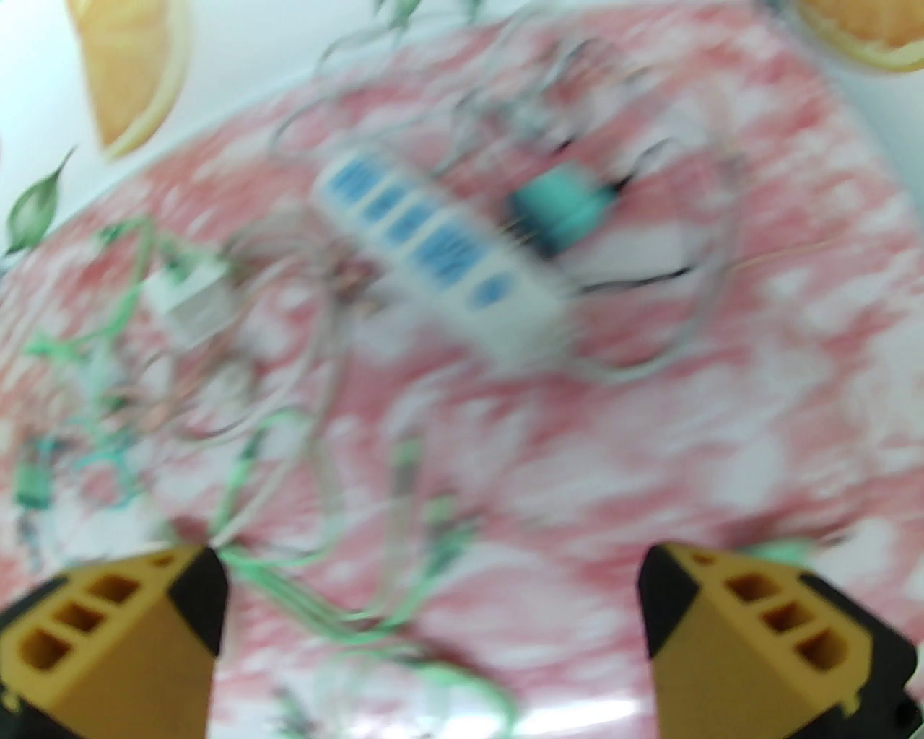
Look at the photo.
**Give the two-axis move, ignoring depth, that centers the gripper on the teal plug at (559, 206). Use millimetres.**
right by 67 mm / up by 40 mm

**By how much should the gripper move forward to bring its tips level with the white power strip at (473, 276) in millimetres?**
183 mm

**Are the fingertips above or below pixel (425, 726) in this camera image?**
above

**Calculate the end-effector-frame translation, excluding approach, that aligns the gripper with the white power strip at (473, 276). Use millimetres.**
right by 18 mm / up by 4 mm

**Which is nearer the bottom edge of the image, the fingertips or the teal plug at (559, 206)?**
the fingertips

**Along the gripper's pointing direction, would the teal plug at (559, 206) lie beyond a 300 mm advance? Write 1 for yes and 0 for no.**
0

